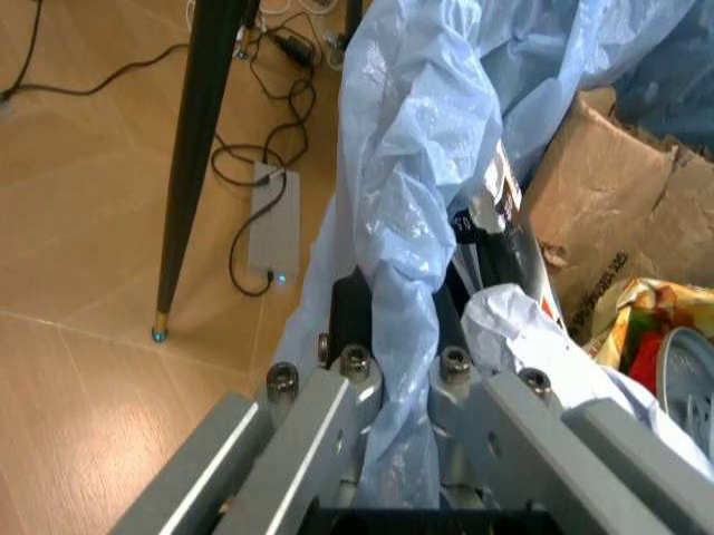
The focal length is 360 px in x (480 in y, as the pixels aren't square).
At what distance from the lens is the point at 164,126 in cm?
101.1

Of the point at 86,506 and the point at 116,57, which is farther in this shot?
the point at 116,57

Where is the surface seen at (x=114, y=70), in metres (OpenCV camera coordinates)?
(-0.676, -0.422, 1.010)

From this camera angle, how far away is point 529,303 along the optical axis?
0.110 metres

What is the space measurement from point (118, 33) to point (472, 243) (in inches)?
51.13

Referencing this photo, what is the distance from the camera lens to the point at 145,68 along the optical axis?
1.056 m

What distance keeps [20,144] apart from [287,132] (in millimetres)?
669

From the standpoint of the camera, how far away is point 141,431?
2.380ft

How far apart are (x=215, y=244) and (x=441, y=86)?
924mm

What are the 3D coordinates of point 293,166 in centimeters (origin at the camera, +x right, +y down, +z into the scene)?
(-18.9, -24.5, 113.9)

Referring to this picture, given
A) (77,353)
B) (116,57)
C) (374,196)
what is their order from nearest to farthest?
(374,196)
(77,353)
(116,57)

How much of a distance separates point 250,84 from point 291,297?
59.4 centimetres

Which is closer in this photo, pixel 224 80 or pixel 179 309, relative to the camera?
pixel 224 80

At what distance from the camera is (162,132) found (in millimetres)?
1000

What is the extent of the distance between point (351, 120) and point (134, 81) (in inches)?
45.88

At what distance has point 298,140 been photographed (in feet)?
3.891

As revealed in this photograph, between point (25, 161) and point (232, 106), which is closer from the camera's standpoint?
point (25, 161)

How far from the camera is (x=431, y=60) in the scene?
97 mm

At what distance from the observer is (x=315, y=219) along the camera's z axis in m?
1.090

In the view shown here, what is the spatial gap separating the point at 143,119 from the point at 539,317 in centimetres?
113.8

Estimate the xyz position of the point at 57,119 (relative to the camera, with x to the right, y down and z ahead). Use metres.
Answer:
(-0.745, -0.284, 0.900)

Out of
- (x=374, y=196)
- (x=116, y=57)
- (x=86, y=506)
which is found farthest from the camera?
(x=116, y=57)

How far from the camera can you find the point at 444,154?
9.3cm
